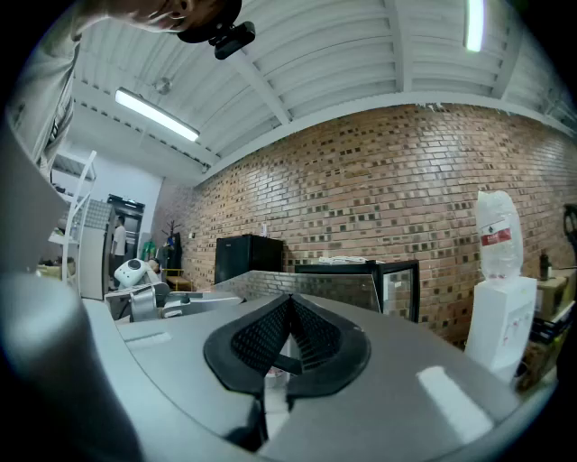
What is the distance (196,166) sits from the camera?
2.50m

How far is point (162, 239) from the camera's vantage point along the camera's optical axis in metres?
2.65

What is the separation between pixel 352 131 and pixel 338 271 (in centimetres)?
126.8

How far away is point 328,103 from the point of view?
1.32 meters

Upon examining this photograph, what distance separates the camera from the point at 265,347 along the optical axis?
7.2cm

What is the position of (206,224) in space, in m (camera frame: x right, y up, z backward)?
(-1.350, 0.059, -2.005)

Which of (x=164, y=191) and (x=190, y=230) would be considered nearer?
(x=190, y=230)

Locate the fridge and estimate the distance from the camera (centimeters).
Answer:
(398, 291), 54.2 centimeters

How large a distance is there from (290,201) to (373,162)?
0.78 meters

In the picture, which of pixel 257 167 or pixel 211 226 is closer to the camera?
pixel 257 167

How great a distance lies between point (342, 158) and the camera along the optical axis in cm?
106.9

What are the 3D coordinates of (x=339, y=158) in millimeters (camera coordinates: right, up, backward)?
(440, 611, -1082)

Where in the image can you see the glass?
(306, 287)

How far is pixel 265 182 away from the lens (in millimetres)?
1469

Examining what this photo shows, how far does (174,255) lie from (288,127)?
10.059ft

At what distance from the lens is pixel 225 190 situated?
1881mm

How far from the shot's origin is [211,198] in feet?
6.79

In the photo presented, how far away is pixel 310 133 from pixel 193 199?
2.64 metres

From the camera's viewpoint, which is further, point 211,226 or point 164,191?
point 164,191
